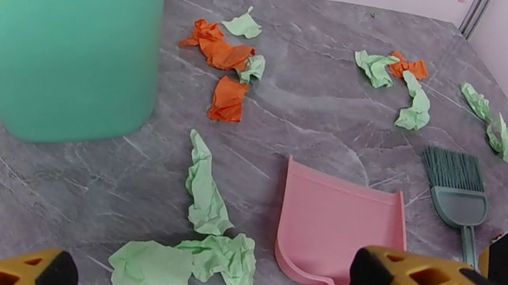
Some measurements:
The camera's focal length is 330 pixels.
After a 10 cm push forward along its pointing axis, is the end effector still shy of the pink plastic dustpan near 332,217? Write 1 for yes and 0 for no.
1
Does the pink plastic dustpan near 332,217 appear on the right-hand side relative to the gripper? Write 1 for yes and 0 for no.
1
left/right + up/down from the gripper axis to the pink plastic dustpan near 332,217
right by 11.3 cm, then down by 14.5 cm
